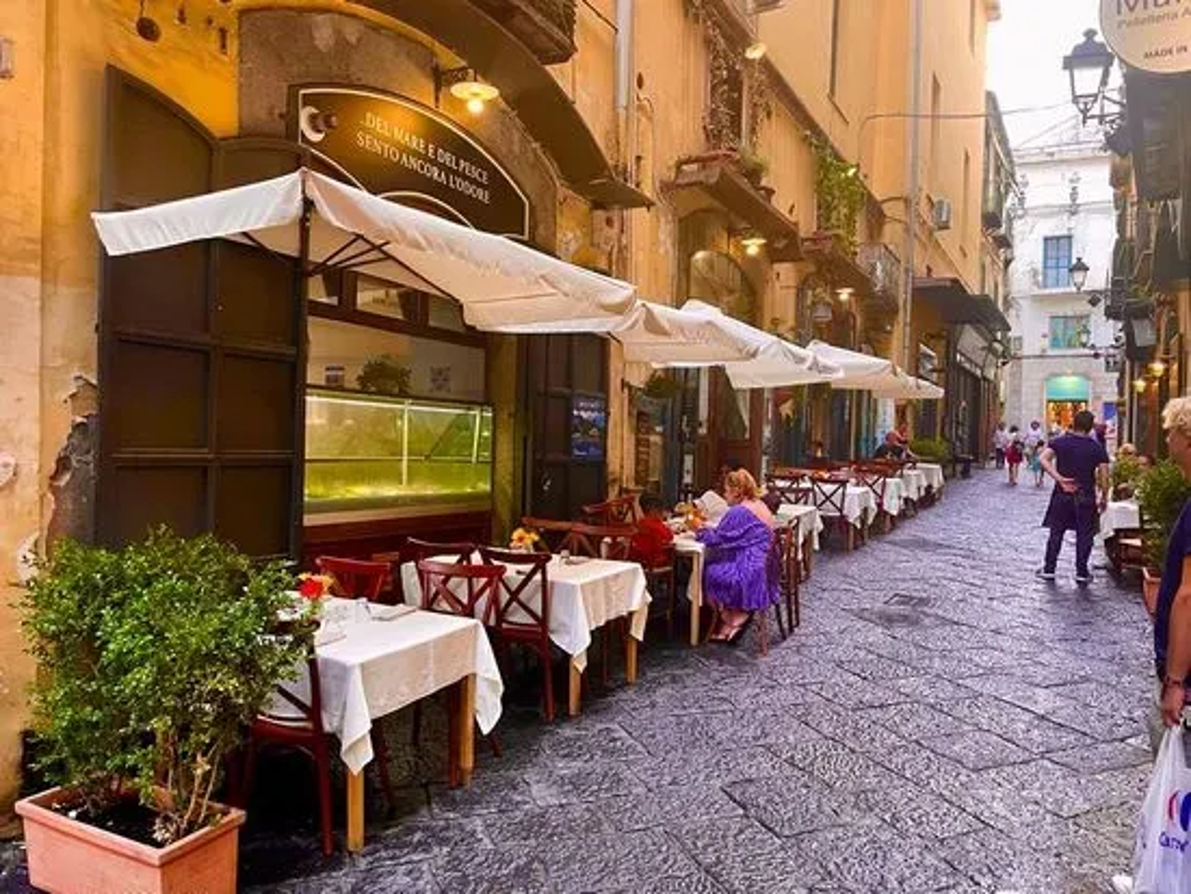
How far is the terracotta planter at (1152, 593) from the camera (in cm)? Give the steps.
Edges: (1151, 570), (1151, 617)
Physical span ~ 30.5 cm
Apparent span = 617 - 570 = 47 px
Focal length ~ 940 px
Distance from the camera = focal length * physical span / apparent span = 940 * 30.5 / 47 = 610.0 cm
